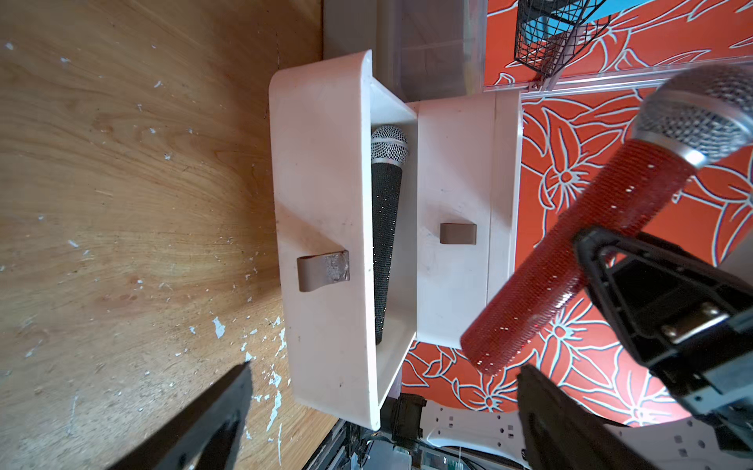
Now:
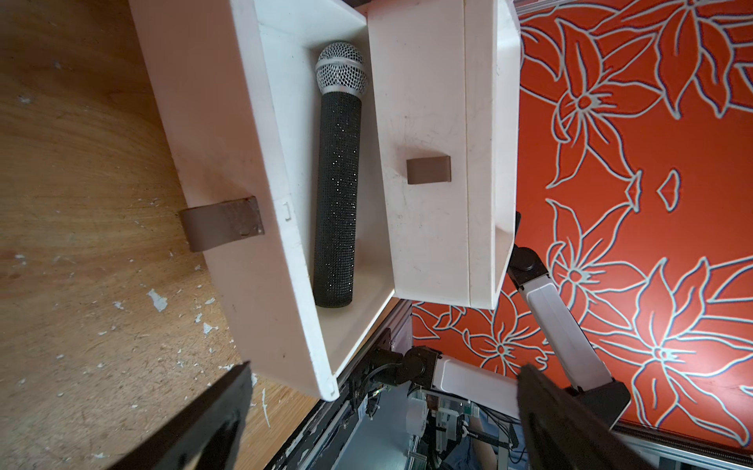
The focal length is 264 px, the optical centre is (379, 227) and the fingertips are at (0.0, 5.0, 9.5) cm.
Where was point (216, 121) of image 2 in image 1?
[326, 192]
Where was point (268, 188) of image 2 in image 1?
[362, 246]
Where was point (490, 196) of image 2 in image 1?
[507, 260]
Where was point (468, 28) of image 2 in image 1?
[497, 133]
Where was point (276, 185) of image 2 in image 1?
[366, 244]
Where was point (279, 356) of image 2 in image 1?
[335, 385]
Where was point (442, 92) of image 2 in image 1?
[473, 175]
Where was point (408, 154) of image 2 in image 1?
[442, 219]
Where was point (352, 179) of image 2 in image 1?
[391, 234]
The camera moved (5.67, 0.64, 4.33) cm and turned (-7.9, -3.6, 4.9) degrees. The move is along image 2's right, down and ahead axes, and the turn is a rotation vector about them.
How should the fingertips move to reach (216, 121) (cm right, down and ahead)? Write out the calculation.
Same point in image 1: (326, 192)
Lens distortion: small
Corrected for the turn = (326, 192) rotated by (7.9, 3.6, -4.9) degrees = (337, 159)
Disparity in x = 337 - 216 = 121 px
Pixels from centre = 337 - 379 = -42 px
Depth = (focal length × move right - pixels from centre × move ahead) / disparity = (264 × 5.67 - (-42) × 4.33) / 121 = (1496.88 - (-181.86)) / 121 = 1678.74 / 121 = 13.9 cm
Right of the camera ≈ -8.6 cm
Down from the camera ≈ -5.3 cm
Offset = (right, down, depth) - fingertips = (-8.6, -5.3, 13.9) - (0.0, 5.0, 9.5) = (-8.6, -10.3, 4.4) cm
Would the fingertips close on that exact spot? no
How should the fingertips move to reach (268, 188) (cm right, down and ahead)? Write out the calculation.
Same point in image 1: (362, 246)
Lens distortion: small
Corrected for the turn = (362, 246) rotated by (7.9, 3.6, -4.9) degrees = (379, 210)
Disparity in x = 379 - 268 = 111 px
Pixels from centre = 379 - 379 = 0 px
Depth = (focal length × move right - pixels from centre × move ahead) / disparity = (264 × 5.67 - 0 × 4.33) / 111 = (1496.88 - 0) / 111 = 1496.88 / 111 = 13.5 cm
Right of the camera = (x - centre x) × depth / focal length = (268 - 379) × 13.5 / 264 = -5.7 cm
Down from the camera = (y - centre y) × depth / focal length = (188 - 227) × 13.5 / 264 = -2.0 cm
Offset = (right, down, depth) - fingertips = (-5.7, -2.0, 13.5) - (0.0, 5.0, 9.5) = (-5.7, -7.0, 4.0) cm
Would the fingertips close on that exact spot? no
